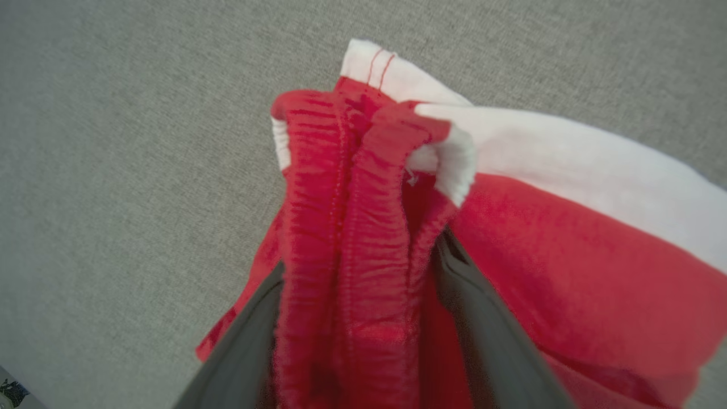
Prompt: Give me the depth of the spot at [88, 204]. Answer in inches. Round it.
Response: 6

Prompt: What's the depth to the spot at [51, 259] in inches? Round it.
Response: 6

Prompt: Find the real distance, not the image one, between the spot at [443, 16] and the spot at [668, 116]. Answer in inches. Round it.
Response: 4

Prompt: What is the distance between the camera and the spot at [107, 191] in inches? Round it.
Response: 5

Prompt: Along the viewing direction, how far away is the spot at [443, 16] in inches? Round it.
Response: 5

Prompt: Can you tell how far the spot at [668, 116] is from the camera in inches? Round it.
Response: 4

